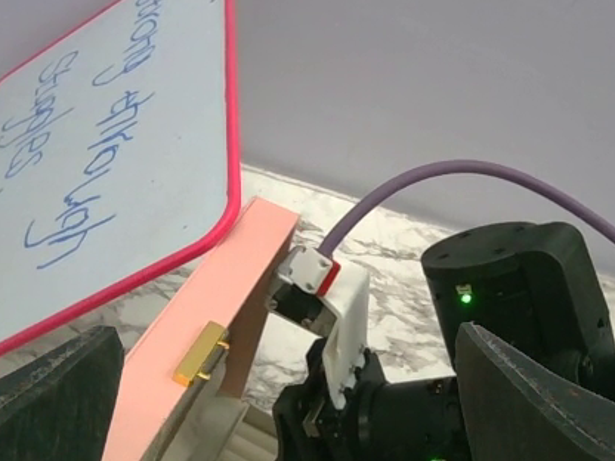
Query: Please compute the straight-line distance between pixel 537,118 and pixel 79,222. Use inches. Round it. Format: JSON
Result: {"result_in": 22}
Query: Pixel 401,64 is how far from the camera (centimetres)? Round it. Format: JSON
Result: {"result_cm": 70}
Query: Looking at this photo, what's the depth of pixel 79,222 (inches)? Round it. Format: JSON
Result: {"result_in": 15}
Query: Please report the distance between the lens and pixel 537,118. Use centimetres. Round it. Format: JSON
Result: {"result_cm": 75}
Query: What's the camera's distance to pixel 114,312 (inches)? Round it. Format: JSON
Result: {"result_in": 22}
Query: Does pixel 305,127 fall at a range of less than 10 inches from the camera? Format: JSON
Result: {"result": false}
